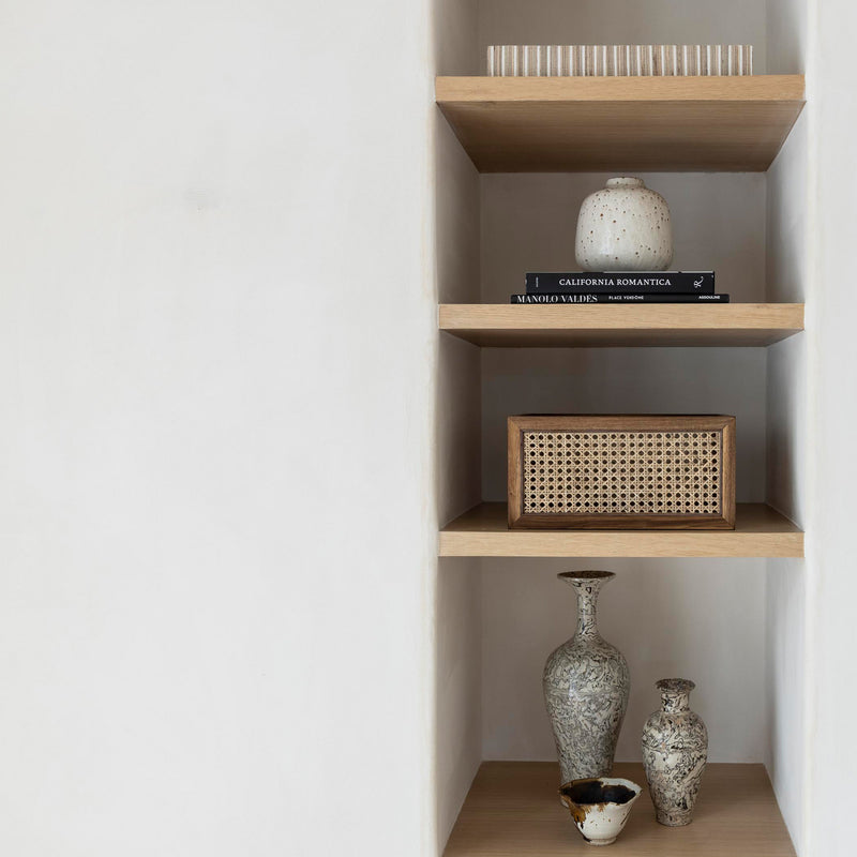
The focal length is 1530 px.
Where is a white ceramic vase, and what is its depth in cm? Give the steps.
Location: (674, 753)
Edges: (674, 826), (675, 678)
Size in the image = √((675 − 674)² + (826 − 678)²) = 148 px
True size ≈ 24.4 cm
Distance = focal length × true size ÷ size in the image = 1530 × 24.4 ÷ 148 = 252.2 cm
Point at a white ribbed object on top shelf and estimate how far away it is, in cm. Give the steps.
Location: (618, 60)
Edges: (487, 60), (751, 60)
Size in the image = 751 − 487 = 264 px
True size ≈ 41.4 cm
Distance = focal length × true size ÷ size in the image = 1530 × 41.4 ÷ 264 = 239.9 cm
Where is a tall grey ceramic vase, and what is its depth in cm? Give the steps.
Location: (585, 689)
Edges: (583, 777), (587, 571)
Size in the image = √((587 − 583)² + (777 − 571)²) = 206 px
True size ≈ 34.9 cm
Distance = focal length × true size ÷ size in the image = 1530 × 34.9 ÷ 206 = 259.2 cm
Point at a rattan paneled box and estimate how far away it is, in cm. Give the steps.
Location: (622, 471)
Edges: (509, 471), (734, 471)
Size in the image = 734 − 509 = 225 px
True size ≈ 35.6 cm
Distance = focal length × true size ÷ size in the image = 1530 × 35.6 ÷ 225 = 242.1 cm
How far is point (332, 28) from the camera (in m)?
2.373
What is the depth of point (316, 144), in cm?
238.0
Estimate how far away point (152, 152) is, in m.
2.411
